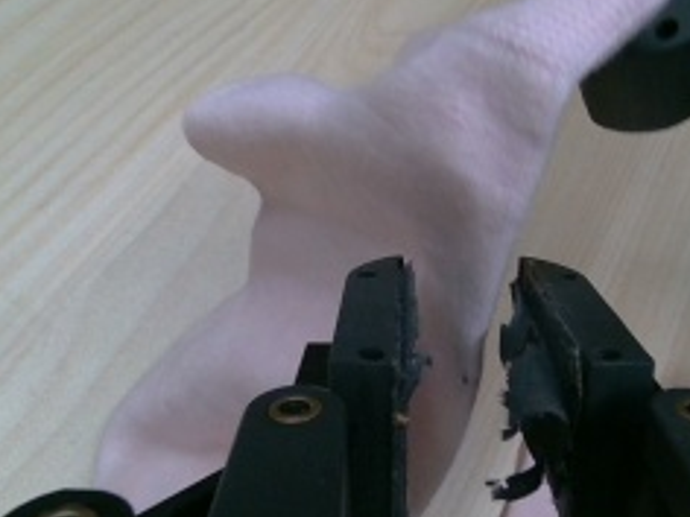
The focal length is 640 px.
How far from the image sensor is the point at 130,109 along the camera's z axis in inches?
8.73

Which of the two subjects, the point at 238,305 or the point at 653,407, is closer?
the point at 653,407

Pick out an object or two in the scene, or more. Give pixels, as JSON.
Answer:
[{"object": "pink sock", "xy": [402, 179]}]

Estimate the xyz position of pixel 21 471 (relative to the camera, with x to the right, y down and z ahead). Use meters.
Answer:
(-0.079, 0.053, 0.163)

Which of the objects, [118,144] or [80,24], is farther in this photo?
[80,24]

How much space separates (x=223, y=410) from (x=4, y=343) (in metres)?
0.062

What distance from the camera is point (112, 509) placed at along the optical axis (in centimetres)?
6.4

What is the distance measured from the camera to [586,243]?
8.62 inches

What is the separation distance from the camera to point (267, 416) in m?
0.072

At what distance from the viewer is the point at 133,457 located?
6.52 inches

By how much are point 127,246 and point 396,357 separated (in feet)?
0.453

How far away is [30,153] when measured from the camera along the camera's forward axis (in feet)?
0.683

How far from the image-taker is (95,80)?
22.6 centimetres

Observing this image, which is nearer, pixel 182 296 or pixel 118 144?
pixel 182 296

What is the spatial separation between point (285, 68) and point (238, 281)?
0.090 meters

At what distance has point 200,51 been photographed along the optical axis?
238mm

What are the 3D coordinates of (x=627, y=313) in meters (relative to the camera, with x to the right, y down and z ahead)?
(0.096, 0.019, 0.207)

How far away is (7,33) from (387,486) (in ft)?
0.724
